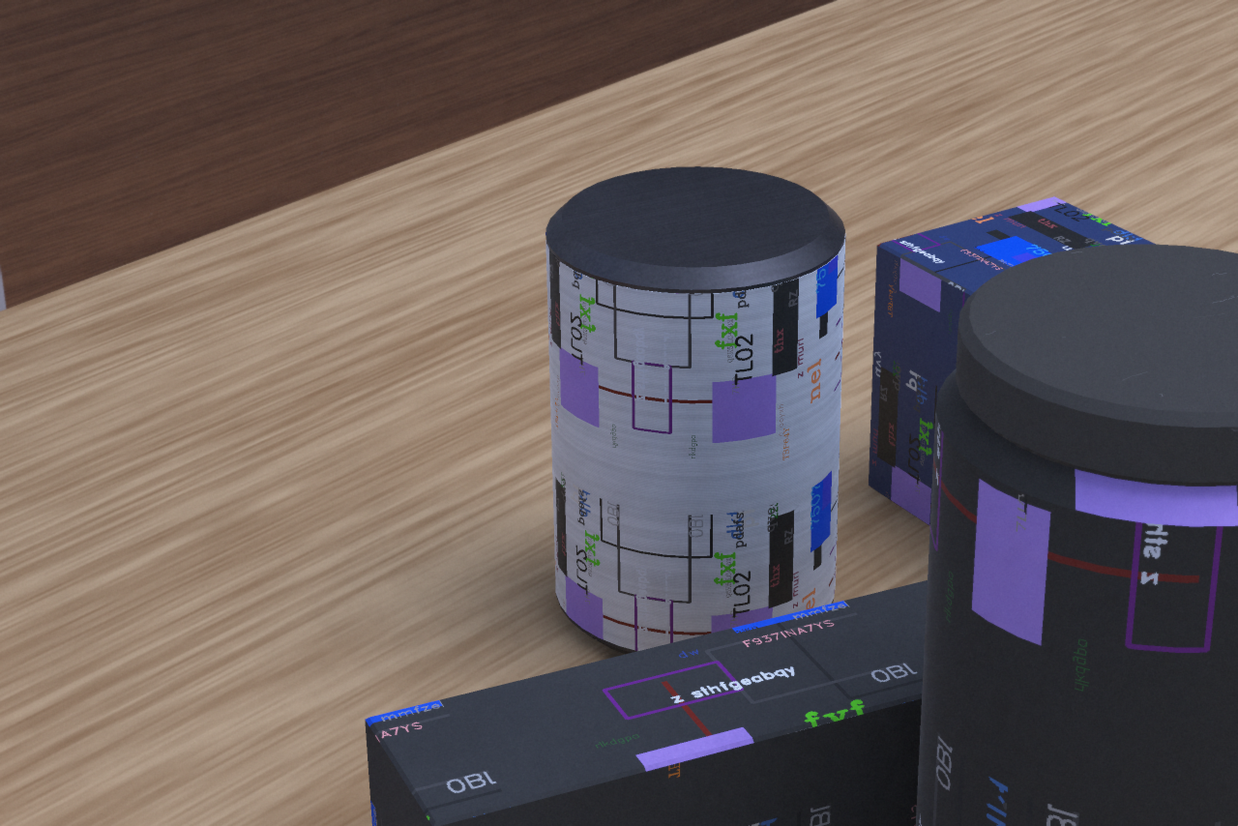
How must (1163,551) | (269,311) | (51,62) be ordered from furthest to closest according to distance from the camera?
(51,62), (269,311), (1163,551)

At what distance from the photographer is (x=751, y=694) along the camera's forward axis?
21.79 inches

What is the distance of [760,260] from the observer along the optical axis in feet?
1.94

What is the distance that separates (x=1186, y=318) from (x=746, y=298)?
0.14 m

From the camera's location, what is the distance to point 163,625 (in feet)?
2.16

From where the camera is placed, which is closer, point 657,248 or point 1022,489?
point 1022,489

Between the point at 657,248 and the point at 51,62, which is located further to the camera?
the point at 51,62

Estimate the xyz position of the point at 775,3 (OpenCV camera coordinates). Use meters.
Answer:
(0.195, -0.512, 3.135)

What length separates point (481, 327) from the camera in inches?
32.47

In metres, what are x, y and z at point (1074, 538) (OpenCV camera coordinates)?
(0.083, 0.023, 0.456)

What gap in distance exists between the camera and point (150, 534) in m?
0.70

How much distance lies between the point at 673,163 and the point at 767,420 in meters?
0.36

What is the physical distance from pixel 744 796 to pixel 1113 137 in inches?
19.70

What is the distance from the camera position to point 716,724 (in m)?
0.54

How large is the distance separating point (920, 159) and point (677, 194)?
1.133ft

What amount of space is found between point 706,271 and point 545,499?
0.15 m

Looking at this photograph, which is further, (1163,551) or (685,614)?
(685,614)

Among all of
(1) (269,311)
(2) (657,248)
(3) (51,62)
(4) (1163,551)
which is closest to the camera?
(4) (1163,551)

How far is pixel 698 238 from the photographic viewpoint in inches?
23.79

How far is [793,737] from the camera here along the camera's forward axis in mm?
542

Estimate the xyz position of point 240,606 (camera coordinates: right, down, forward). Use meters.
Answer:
(-0.101, 0.052, 0.667)

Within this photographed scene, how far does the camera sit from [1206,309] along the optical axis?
482 millimetres
